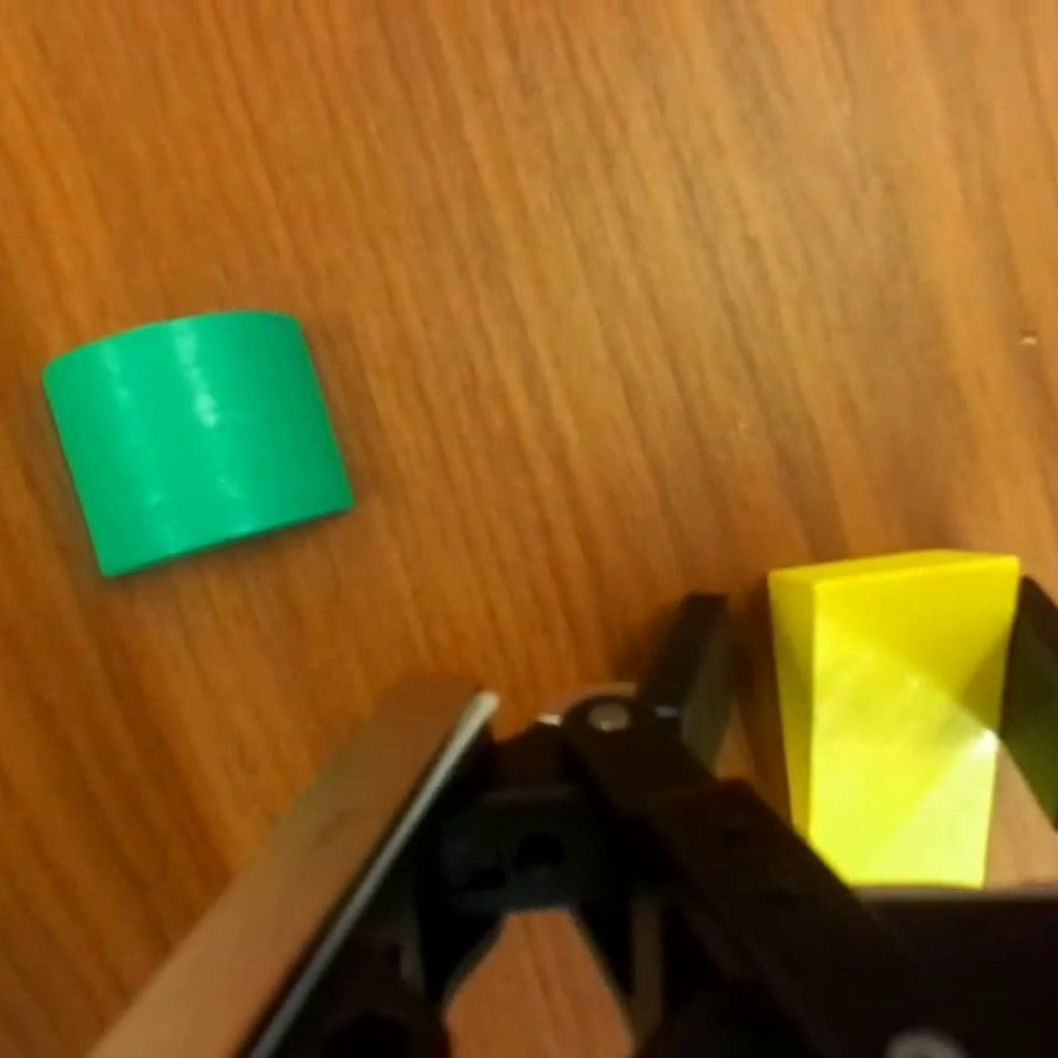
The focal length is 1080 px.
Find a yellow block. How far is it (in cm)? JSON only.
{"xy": [889, 622], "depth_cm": 15.6}
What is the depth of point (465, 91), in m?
0.163
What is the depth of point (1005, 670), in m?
0.161
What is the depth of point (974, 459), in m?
0.177
